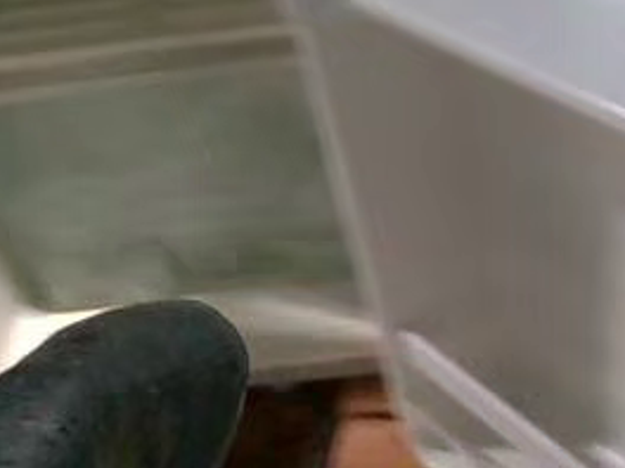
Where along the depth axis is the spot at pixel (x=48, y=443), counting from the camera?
0.070 m.
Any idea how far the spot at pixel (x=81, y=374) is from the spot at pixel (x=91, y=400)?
0.003 m.
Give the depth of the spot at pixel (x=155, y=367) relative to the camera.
0.086 m.
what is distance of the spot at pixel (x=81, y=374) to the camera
0.079 m.
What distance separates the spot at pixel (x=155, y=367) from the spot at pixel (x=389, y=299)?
0.448 m.
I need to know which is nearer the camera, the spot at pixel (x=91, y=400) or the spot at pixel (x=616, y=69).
The spot at pixel (x=91, y=400).
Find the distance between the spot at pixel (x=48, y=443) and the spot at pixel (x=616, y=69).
0.291 m.
